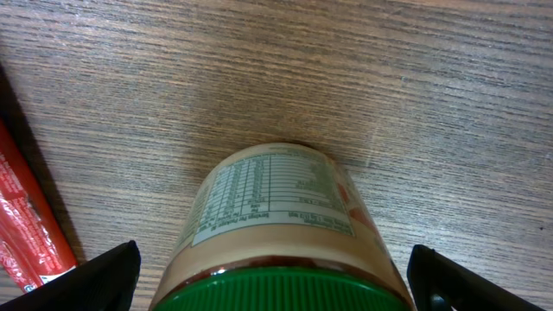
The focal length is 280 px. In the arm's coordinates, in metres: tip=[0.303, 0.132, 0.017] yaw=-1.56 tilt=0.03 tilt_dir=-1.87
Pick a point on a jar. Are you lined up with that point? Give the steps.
Jar: at (281, 250)
Where the gripper would land: (272, 207)
Offset right in the image ~ 0.001 m
Offset up in the image ~ 0.027 m (measured in the arm's xy plane; from this camera angle, the point appears below the landing spot)
Image right, in the arm's axes = (cos(yaw), sin(yaw)) = (cos(-1.56), sin(-1.56)) = (0.011, -1.000)
Image up, in the arm's axes = (-sin(yaw), cos(yaw)) = (1.000, 0.011)
Move = offset right * image right + offset up * image up = 0.001 * (0.011, -1.000) + 0.027 * (1.000, 0.011) = (0.027, -0.001) m
New position = tip + move = (0.303, 0.132) + (0.027, -0.001) = (0.330, 0.131) m
Distance to move = sqrt(0.027**2 + (-0.001)**2) = 0.027 m
Lined up (within 0.02 m)? 0.027 >= 0.02, so no
